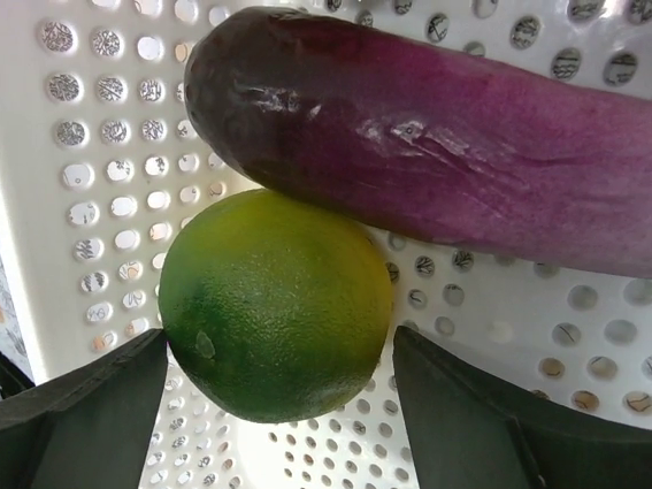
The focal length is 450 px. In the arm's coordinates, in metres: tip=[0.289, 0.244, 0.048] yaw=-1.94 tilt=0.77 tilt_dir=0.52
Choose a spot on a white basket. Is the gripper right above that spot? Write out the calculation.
White basket: at (81, 74)
Going straight down, the gripper lands at: (280, 339)
Offset right in the picture: about -0.041 m
Offset up in the picture: about 0.080 m
Picture right, in the arm's axes = (cos(yaw), sin(yaw)) = (cos(-1.94), sin(-1.94)) = (-0.361, -0.933)
Picture up, in the arm's axes = (-sin(yaw), cos(yaw)) = (0.933, -0.361)
Move = offset right * picture right + offset up * picture up = -0.041 * (-0.361, -0.933) + 0.080 * (0.933, -0.361) = (0.089, 0.009) m
Target = tip + move = (0.289, 0.244) + (0.089, 0.009) = (0.378, 0.253) m
Distance to move = sqrt(0.089^2 + 0.009^2) = 0.089 m
Lined up (within 0.02 m)? 0.089 >= 0.02, so no
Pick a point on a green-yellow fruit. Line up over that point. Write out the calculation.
Green-yellow fruit: at (275, 296)
Going straight down, the gripper lands at: (280, 339)
Offset right in the picture: about 0.014 m
Offset up in the picture: about 0.027 m
Picture right, in the arm's axes = (cos(yaw), sin(yaw)) = (cos(-1.94), sin(-1.94)) = (-0.361, -0.933)
Picture up, in the arm's axes = (-sin(yaw), cos(yaw)) = (0.933, -0.361)
Move = offset right * picture right + offset up * picture up = 0.014 * (-0.361, -0.933) + 0.027 * (0.933, -0.361) = (0.020, -0.023) m
Target = tip + move = (0.289, 0.244) + (0.020, -0.023) = (0.309, 0.221) m
Distance to move = sqrt(0.020^2 + (-0.023)^2) = 0.030 m
Lined up before the move (within 0.02 m)? 0.030 >= 0.02, so no
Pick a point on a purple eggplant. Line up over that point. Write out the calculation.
Purple eggplant: at (434, 144)
Going straight down, the gripper lands at: (280, 339)
Offset right in the picture: about 0.047 m
Offset up in the picture: about 0.067 m
Picture right, in the arm's axes = (cos(yaw), sin(yaw)) = (cos(-1.94), sin(-1.94)) = (-0.361, -0.933)
Picture up, in the arm's axes = (-sin(yaw), cos(yaw)) = (0.933, -0.361)
Move = offset right * picture right + offset up * picture up = 0.047 * (-0.361, -0.933) + 0.067 * (0.933, -0.361) = (0.046, -0.068) m
Target = tip + move = (0.289, 0.244) + (0.046, -0.068) = (0.335, 0.176) m
Distance to move = sqrt(0.046^2 + (-0.068)^2) = 0.082 m
Lined up before the move (within 0.02 m)? 0.082 >= 0.02, so no
